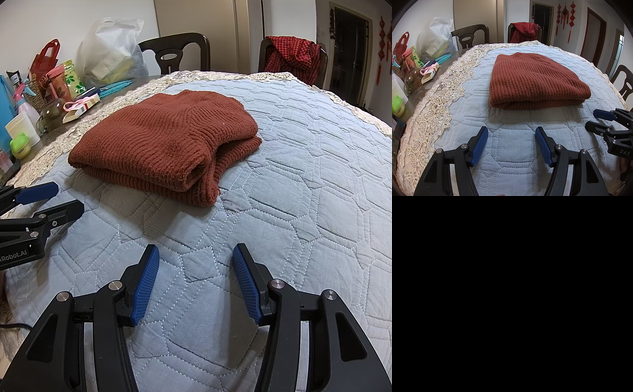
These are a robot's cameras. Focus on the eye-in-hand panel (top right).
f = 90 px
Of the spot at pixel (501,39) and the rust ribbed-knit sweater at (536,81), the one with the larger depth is the spot at pixel (501,39).
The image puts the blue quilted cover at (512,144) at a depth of 10.9 cm.
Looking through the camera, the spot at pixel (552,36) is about 247.6 cm away.
